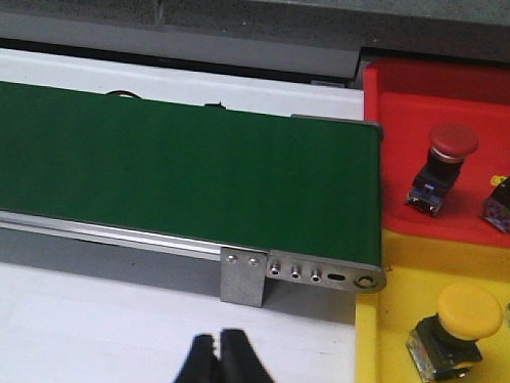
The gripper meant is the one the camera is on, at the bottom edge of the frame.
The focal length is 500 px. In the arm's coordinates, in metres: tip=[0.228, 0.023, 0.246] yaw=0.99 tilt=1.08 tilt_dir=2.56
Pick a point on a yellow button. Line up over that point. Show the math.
Yellow button: pixel (458, 332)
Going straight down, the gripper lands: below the image
Offset right in the image: about 0.137 m
Offset up in the image: about 0.103 m
Image right, in the arm's axes = (cos(yaw), sin(yaw)) = (cos(0.99), sin(0.99)) = (0.549, 0.836)
Image up, in the arm's axes = (-sin(yaw), cos(yaw)) = (-0.836, 0.549)
Move = offset right * image right + offset up * image up = 0.137 * (0.549, 0.836) + 0.103 * (-0.836, 0.549) = (-0.011, 0.171) m
New position = tip + move = (0.228, 0.023) + (-0.011, 0.171) = (0.217, 0.194) m
Distance to move = sqrt((-0.011)^2 + 0.171^2) = 0.171 m
Lined up before moving (within 0.02 m)? 0.171 >= 0.02, so no
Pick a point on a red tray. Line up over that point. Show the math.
Red tray: pixel (391, 154)
Going straight down, the gripper lands: below the image
Offset right in the image: about 0.169 m
Offset up in the image: about 0.340 m
Image right, in the arm's axes = (cos(yaw), sin(yaw)) = (cos(0.99), sin(0.99)) = (0.549, 0.836)
Image up, in the arm's axes = (-sin(yaw), cos(yaw)) = (-0.836, 0.549)
Move = offset right * image right + offset up * image up = 0.169 * (0.549, 0.836) + 0.340 * (-0.836, 0.549) = (-0.191, 0.328) m
New position = tip + move = (0.228, 0.023) + (-0.191, 0.328) = (0.037, 0.351) m
Distance to move = sqrt((-0.191)^2 + 0.328^2) = 0.380 m
Lined up before moving (within 0.02 m)? 0.380 >= 0.02, so no
